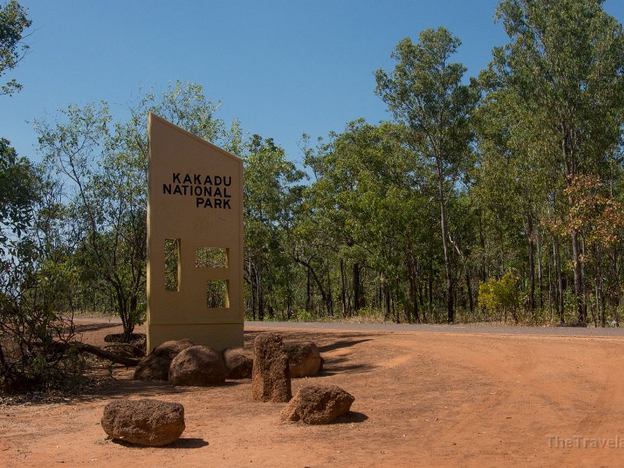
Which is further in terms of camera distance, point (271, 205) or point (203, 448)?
point (271, 205)

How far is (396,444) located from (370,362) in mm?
6472

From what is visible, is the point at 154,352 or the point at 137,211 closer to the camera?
the point at 154,352

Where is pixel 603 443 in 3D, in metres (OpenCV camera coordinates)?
(3.06, 2.20, 6.58)

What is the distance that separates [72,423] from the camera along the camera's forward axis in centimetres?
865

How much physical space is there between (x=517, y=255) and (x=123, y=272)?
2849cm

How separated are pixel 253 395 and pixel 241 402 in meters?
0.21

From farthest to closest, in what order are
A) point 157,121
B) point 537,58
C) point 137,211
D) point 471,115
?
point 471,115
point 537,58
point 137,211
point 157,121

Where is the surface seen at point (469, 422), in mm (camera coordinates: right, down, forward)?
(1942, 2316, 7738)

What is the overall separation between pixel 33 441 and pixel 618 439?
6.63 metres

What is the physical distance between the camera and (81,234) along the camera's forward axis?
903 inches

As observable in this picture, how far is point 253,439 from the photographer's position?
734cm

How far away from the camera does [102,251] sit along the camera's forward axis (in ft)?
70.3

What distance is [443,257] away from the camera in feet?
110

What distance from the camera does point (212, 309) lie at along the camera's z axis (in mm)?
15900

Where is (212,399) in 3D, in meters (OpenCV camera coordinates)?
(-1.63, 2.72, 10.40)

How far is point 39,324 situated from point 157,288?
382 centimetres

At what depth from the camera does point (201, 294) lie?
15741 mm

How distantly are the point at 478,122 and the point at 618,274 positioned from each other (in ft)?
37.5

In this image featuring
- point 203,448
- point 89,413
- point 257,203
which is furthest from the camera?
point 257,203

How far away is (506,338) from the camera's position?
15318 millimetres

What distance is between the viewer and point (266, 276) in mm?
43169

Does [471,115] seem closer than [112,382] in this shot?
No
